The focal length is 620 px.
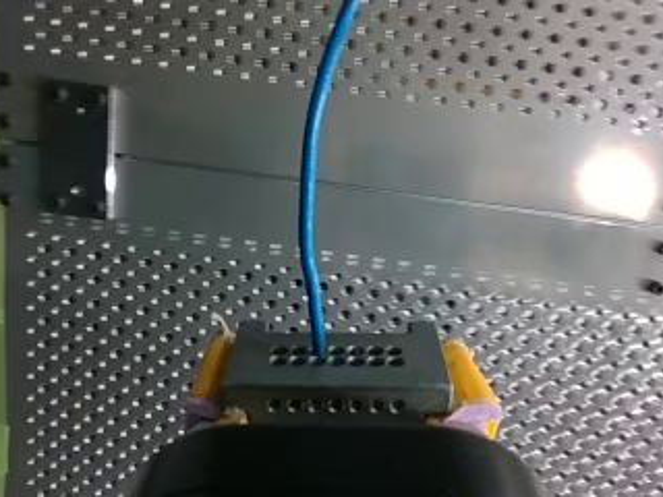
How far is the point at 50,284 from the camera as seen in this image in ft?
1.633

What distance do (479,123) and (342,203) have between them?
11.4 centimetres

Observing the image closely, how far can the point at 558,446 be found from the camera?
500 millimetres

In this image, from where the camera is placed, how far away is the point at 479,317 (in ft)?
1.580

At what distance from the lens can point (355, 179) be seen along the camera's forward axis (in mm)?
466

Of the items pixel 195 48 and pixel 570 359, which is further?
pixel 570 359

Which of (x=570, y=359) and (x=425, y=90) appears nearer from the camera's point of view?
(x=425, y=90)

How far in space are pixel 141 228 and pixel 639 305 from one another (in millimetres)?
383

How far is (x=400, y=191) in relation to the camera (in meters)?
0.466

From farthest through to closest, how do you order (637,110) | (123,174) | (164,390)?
1. (164,390)
2. (123,174)
3. (637,110)

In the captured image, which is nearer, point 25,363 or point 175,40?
point 175,40

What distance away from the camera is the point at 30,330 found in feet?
1.669

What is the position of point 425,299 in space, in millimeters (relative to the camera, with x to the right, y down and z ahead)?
(73, 40, 484)

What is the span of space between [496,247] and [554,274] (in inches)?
1.91

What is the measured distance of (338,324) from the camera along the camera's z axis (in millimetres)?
492

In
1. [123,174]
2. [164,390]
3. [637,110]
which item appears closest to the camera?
[637,110]

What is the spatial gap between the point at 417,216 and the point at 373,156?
0.055 m

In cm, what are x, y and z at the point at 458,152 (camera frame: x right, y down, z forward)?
(9.3, -7.0, 45.7)

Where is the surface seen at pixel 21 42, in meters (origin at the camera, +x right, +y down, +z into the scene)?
(-0.225, -0.150, 0.460)

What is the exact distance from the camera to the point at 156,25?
45.1cm

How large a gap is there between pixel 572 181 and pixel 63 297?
402 mm

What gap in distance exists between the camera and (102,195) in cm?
47.5

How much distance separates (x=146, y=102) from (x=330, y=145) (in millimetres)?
139
